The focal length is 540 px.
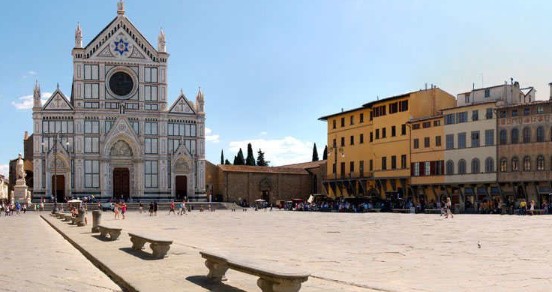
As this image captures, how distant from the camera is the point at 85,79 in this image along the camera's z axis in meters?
60.0

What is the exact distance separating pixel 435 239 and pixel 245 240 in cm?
579

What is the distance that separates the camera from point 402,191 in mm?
51959

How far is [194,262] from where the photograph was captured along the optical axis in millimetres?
10764

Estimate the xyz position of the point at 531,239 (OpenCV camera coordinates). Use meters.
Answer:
(7.70, 2.80, 16.14)

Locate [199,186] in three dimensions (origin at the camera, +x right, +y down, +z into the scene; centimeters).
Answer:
(-875, 466, 6183)

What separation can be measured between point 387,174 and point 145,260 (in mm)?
43716

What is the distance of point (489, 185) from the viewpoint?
44.7 metres

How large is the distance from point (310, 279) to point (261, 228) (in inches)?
568

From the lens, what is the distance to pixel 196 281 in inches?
335

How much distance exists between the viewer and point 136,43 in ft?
204

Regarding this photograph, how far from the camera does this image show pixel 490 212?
1568 inches

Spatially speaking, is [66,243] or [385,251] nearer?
[385,251]

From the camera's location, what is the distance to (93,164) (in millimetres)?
59161

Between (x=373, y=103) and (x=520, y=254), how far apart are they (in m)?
43.8

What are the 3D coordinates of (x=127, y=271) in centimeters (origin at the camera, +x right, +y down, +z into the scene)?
(-267, 224, 962)

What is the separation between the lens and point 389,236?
58.8 ft

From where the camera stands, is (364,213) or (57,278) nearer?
(57,278)

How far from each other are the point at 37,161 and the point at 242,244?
159ft

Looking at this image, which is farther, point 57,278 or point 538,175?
point 538,175

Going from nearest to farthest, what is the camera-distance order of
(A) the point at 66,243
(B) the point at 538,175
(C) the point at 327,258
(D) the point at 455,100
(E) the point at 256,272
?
(E) the point at 256,272 → (C) the point at 327,258 → (A) the point at 66,243 → (B) the point at 538,175 → (D) the point at 455,100

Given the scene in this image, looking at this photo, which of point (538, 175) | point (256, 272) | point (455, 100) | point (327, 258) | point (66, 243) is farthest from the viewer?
point (455, 100)

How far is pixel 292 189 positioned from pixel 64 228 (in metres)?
48.0
